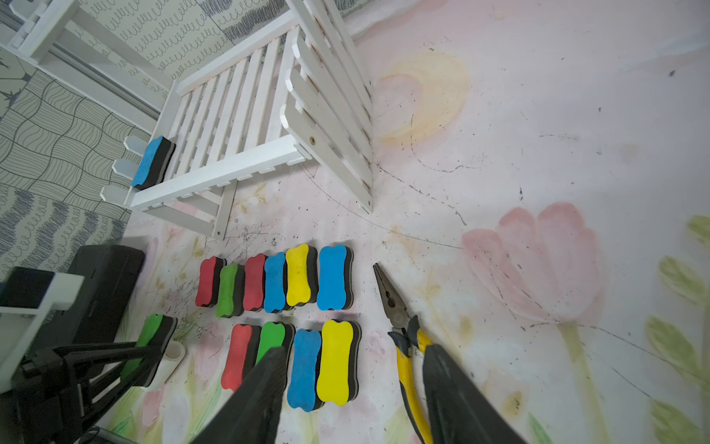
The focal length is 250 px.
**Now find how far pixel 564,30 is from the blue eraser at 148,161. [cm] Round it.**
I'd say 53 cm.

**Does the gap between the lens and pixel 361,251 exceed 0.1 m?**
yes

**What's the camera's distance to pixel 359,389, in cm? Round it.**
Roughly 25 cm from the viewpoint.

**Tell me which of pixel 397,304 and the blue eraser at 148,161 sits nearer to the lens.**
Closer: pixel 397,304

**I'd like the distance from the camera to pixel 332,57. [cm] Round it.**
I'd say 27 cm.

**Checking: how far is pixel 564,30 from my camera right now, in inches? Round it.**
It's 11 in away.

